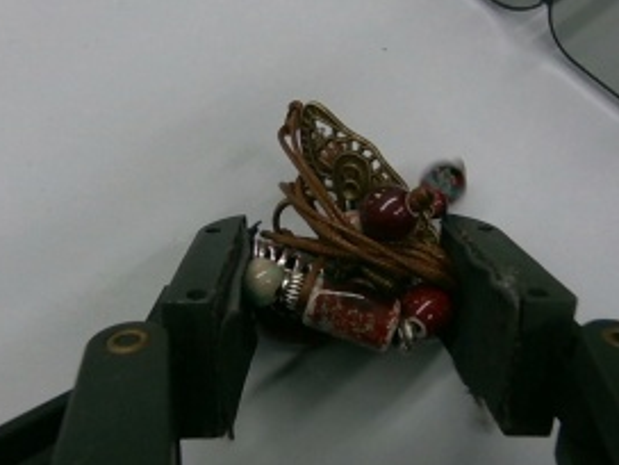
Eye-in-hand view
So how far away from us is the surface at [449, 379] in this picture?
The depth is 108 millimetres.
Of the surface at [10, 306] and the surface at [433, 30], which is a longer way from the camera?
Probably the surface at [433, 30].
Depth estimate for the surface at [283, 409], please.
Somewhere near 107 millimetres.
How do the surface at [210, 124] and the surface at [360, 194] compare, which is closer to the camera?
It looks like the surface at [360, 194] is nearer.
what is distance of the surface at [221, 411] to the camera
Depth: 71 millimetres.
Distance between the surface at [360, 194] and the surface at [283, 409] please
Roughly 49 millimetres in a straight line.
